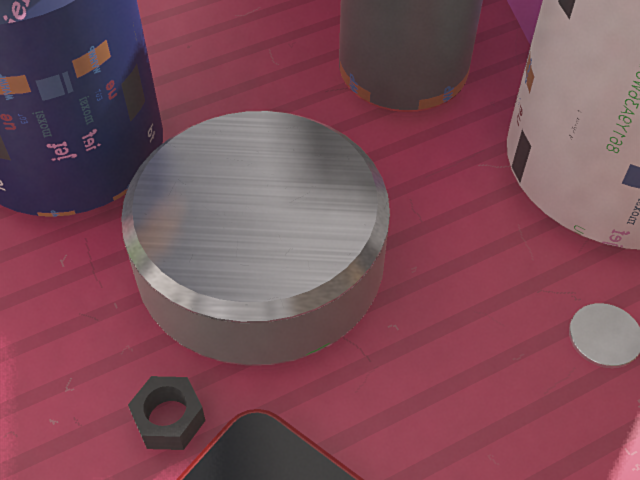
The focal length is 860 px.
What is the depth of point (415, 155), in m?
0.327
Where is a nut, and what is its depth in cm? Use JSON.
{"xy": [162, 394], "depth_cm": 26.2}
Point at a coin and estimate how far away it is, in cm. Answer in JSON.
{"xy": [605, 335], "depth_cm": 27.9}
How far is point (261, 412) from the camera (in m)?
0.255
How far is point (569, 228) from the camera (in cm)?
29.9
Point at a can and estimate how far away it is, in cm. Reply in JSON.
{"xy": [257, 236], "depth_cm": 26.1}
